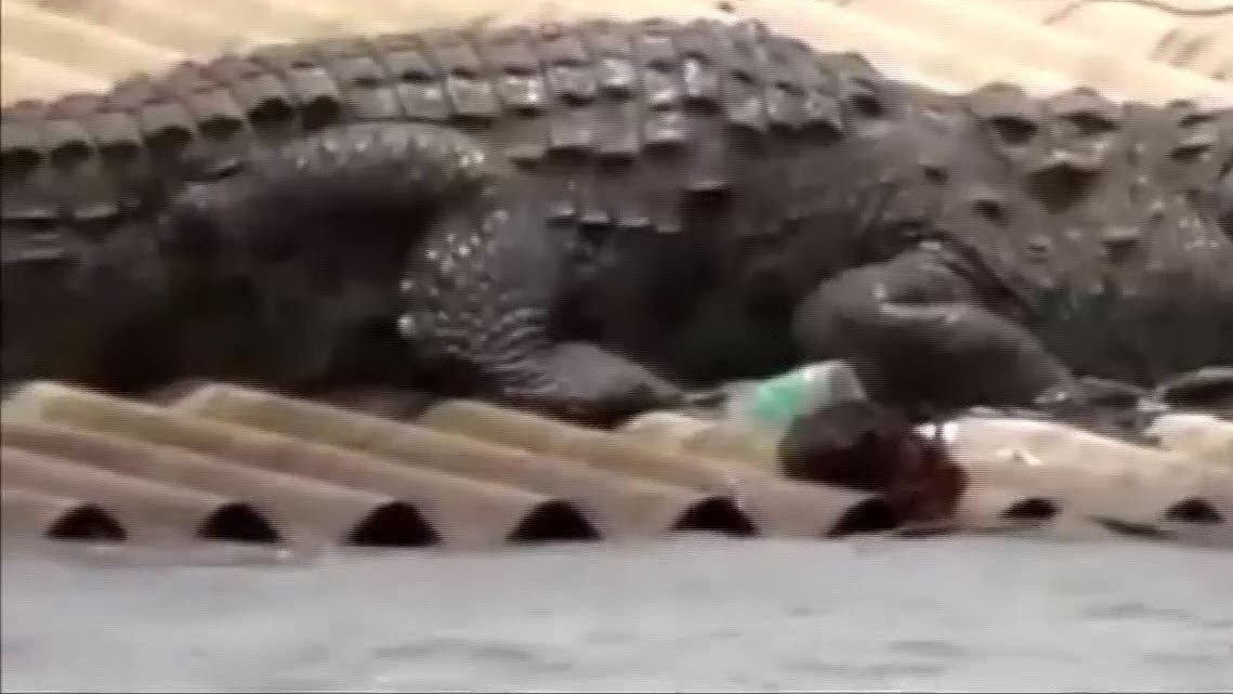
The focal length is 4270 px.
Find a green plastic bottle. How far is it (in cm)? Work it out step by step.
Location: (792, 395)
Opposite edges: (728, 414), (857, 376)
Size in pixels = sqrt((857 - 728)**2 + (414 - 376)**2) = 134 px
Actual size ~ 12.3 cm
Depth = focal length * actual size / size in pixels = 4270 * 12.3 / 134 = 391.9 cm
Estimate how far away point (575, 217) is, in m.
3.948
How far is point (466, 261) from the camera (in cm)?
388.6
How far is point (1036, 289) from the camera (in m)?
4.034
